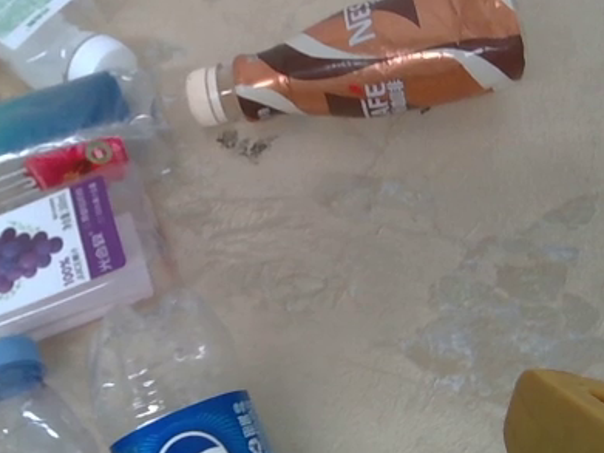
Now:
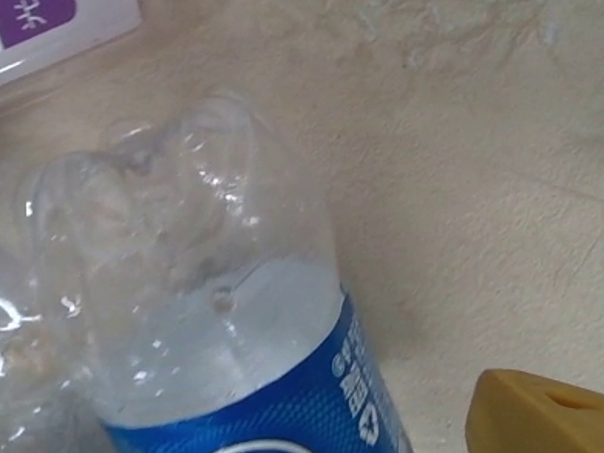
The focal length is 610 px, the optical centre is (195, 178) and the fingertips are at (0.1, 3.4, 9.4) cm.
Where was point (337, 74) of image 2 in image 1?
[252, 315]
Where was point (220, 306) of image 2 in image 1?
[180, 362]
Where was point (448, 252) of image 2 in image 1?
[318, 410]
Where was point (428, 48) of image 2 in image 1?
[296, 300]
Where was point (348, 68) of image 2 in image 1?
[257, 311]
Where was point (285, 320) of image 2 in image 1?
[210, 377]
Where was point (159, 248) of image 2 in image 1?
[154, 336]
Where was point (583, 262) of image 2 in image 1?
[392, 411]
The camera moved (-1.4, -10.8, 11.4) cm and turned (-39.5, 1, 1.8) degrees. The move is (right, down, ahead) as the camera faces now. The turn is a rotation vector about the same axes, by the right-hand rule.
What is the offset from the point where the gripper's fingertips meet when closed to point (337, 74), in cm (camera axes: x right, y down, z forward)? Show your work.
In image 1: (252, 315)
Lens distortion: small
Without the rotation = (252, 315) rotated by (39.5, -1, -1.8) degrees = (243, -133)
Shift in y = -133 - 74 = -207 px
Pixels from centre = -133 - 178 = -311 px
Depth = (focal length · move down - pixels from centre · move ahead) / shift = (610 · (-10.8) - (-311) · 11.4) / (-207) = (-6588 - (-3545.4)) / (-207) = -3042.6 / (-207) = 14.7 cm
Right of the camera = (x - centre x) · depth / focal length = (337 - 195) · 14.7 / 610 = 3.4 cm
Down from the camera = (y - centre y) · depth / focal length = (74 - 178) · 14.7 / 610 = -2.5 cm
From the fingertips = (right, down, depth) - fingertips = (3.4, -2.5, 14.7) - (0.1, 3.4, 9.4) = (3.3, -5.9, 5.3) cm
Would closing now pinch that exact spot? no
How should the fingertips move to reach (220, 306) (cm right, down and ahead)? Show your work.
In image 1: (180, 362)
Lens distortion: small
Without the rotation = (180, 362) rotated by (39.5, -1, -1.8) degrees = (167, -77)
Shift in y = -77 - 306 = -383 px
Pixels from centre = -77 - 178 = -255 px
Depth = (focal length · move down - pixels from centre · move ahead) / shift = (610 · (-10.8) - (-255) · 11.4) / (-383) = (-6588 - (-2907)) / (-383) = -3681 / (-383) = 9.6 cm
Right of the camera = (x - centre x) · depth / focal length = (220 - 195) · 9.6 / 610 = 0.4 cm
Down from the camera = (y - centre y) · depth / focal length = (306 - 178) · 9.6 / 610 = 2.0 cm
From the fingertips = (right, down, depth) - fingertips = (0.4, 2.0, 9.6) - (0.1, 3.4, 9.4) = (0.3, -1.4, 0.2) cm
Would closing now pinch that exact spot? maybe
